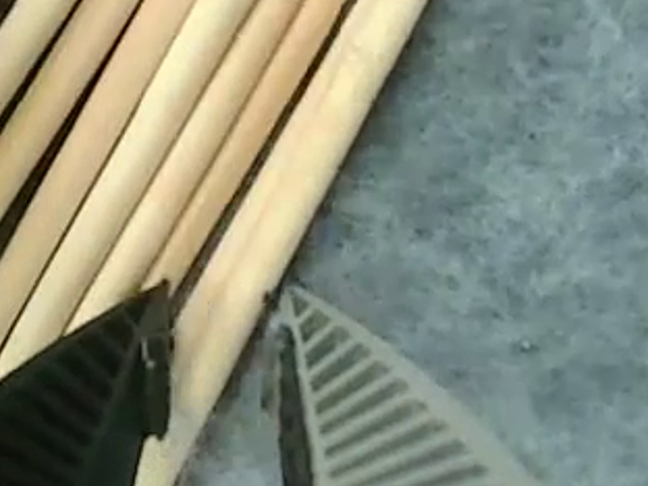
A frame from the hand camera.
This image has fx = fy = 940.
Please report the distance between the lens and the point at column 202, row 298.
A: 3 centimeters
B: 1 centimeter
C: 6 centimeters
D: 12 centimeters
D: 12 centimeters

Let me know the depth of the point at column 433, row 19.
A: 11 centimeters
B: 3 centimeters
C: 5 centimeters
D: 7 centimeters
A: 11 centimeters

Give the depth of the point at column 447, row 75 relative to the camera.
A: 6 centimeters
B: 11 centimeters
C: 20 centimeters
B: 11 centimeters

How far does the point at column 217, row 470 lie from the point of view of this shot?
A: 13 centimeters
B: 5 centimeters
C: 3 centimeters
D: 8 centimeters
A: 13 centimeters

